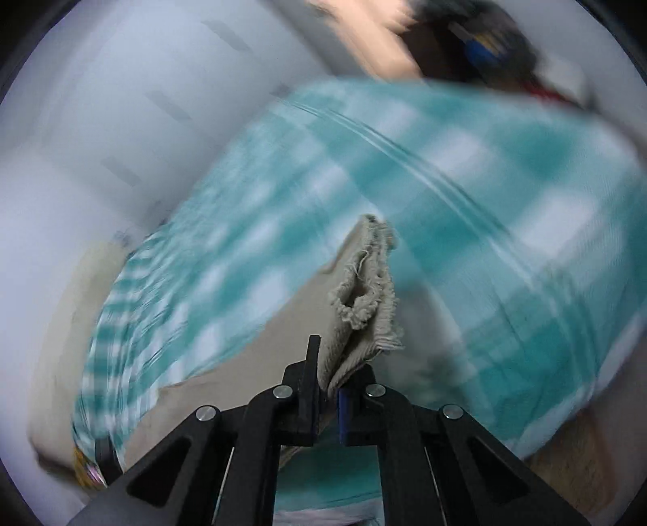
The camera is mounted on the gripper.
Q: Depth estimate for pixel (x=172, y=398), please. I need it in m. Tell me briefly.
A: Roughly 0.405 m.
Q: Tell me the distance from the viewpoint to pixel (x=354, y=461). I need it in m. Tell me briefly.
A: 0.191 m or so.
Q: distance from camera to pixel (x=136, y=319)? I need it in m. Tell me briefly.
A: 0.892 m, roughly.
Q: what is distance between pixel (x=498, y=192) and pixel (x=136, y=319)
I need it in m. Tell me briefly.
A: Around 1.287 m, point to point.
Q: So how far is pixel (x=354, y=461) from pixel (x=172, y=398)? I need it in m. Tell me briefly.
A: About 0.414 m apart.
Q: What's the distance from my viewpoint to pixel (x=313, y=223)? I need it in m. Tell me briefly.
A: Maybe 0.403 m.
Q: Measure how far pixel (x=480, y=185) and pixel (x=421, y=342) are from each other. I need it in m. Tell me briefly.
A: 0.192 m or so.
Q: Distance of pixel (x=421, y=342) from the lens? I need it in m. Tell me briefly.
A: Looks like 0.215 m.
